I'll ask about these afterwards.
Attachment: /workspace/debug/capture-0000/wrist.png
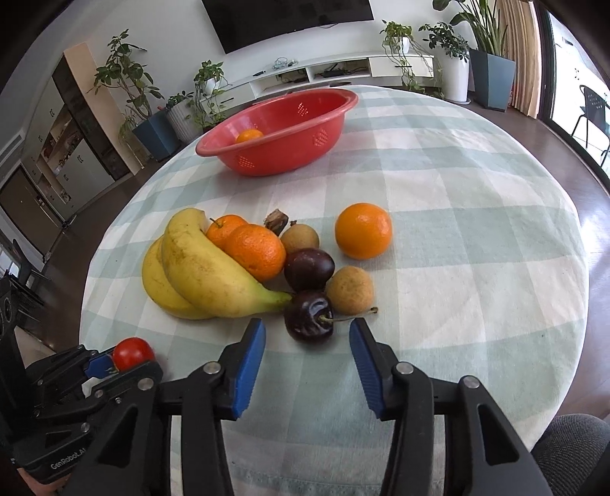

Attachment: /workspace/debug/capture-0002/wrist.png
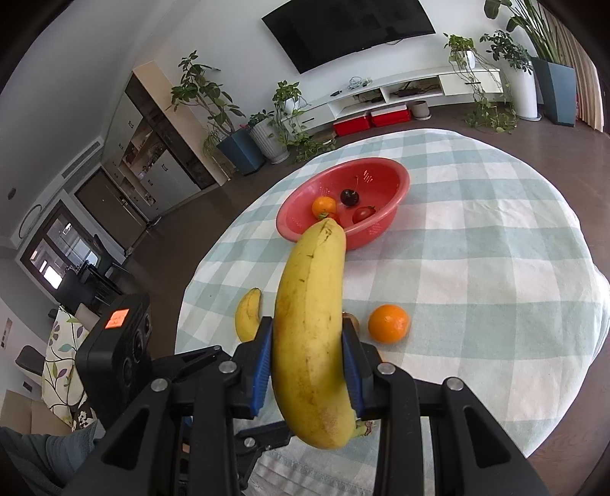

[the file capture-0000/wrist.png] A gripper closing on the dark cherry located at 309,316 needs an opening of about 26 mm.
